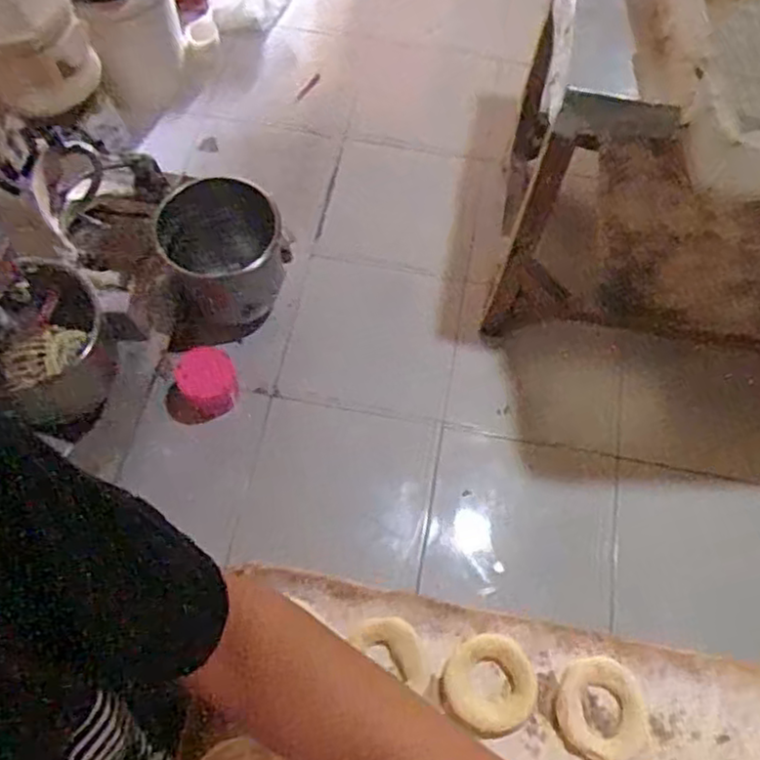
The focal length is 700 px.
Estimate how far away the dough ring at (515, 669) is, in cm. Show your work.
Endpoints: (489, 633), (489, 738)
Actual span ≈ 7.4 cm
Apparent span = 738 - 633 = 105 px
Depth = focal length * actual span / apparent span = 700 * 7.4 / 105 = 49.3 cm
